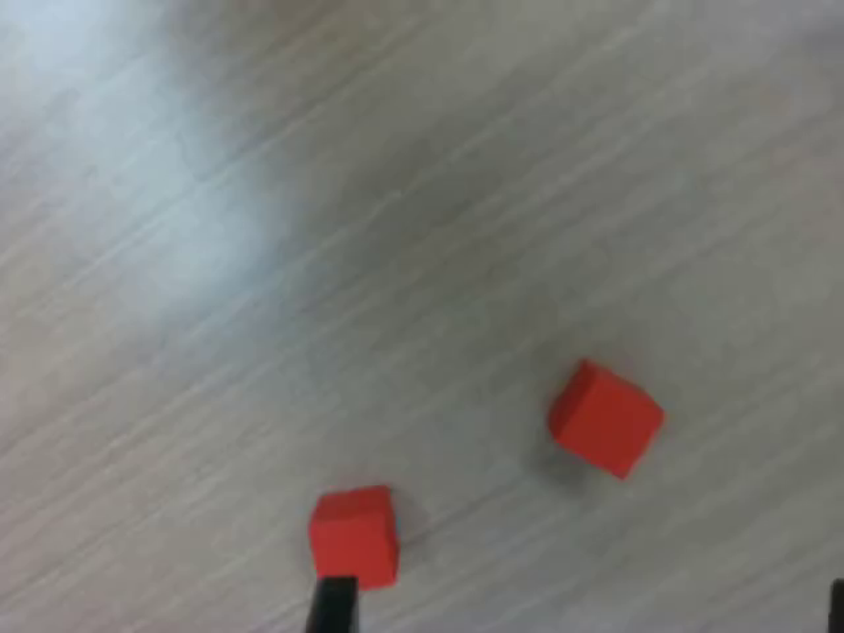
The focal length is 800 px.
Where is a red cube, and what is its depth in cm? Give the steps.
Pixel: (602, 418)
Endpoints: (562, 393), (646, 445)
Span in the image = √((646 − 562)² + (445 − 393)²) = 99 px
True span ≈ 3.2 cm
Depth = focal length × true span ÷ span in the image = 800 × 3.2 ÷ 99 = 25.9 cm
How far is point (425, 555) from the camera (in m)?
0.292
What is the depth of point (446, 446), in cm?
28.4
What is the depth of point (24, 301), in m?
0.282
